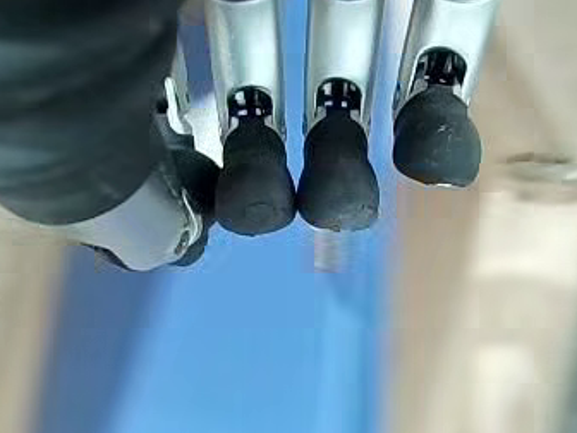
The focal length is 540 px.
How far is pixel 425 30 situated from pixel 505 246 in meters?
0.530

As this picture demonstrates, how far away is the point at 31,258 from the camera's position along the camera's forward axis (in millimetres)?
430

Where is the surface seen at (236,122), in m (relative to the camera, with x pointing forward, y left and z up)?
(0.117, 0.012, 0.020)

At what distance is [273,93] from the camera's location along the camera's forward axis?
0.391 feet

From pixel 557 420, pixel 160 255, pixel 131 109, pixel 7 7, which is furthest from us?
pixel 557 420

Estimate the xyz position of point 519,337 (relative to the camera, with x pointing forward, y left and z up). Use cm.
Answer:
(57.8, -23.0, -12.2)

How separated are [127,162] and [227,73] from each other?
4.2 centimetres

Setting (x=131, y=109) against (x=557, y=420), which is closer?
(x=131, y=109)

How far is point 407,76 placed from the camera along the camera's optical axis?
12.7 centimetres

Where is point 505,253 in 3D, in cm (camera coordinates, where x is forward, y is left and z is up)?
(60.4, -22.7, -3.9)

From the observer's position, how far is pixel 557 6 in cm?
30.3

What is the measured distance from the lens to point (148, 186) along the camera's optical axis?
0.292ft

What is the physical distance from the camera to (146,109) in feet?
0.250

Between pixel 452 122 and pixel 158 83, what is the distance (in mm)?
66

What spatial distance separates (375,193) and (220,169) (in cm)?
3.2

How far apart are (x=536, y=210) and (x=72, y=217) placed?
0.592m

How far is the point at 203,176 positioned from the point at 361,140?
3.5 cm

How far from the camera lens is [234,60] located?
112mm

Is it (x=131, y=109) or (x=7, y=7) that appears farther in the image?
(x=131, y=109)

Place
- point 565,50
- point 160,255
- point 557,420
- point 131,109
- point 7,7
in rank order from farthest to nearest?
point 557,420
point 565,50
point 160,255
point 131,109
point 7,7

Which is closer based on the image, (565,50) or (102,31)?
(102,31)

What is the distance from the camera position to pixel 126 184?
0.271 feet

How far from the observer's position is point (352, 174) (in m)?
0.111
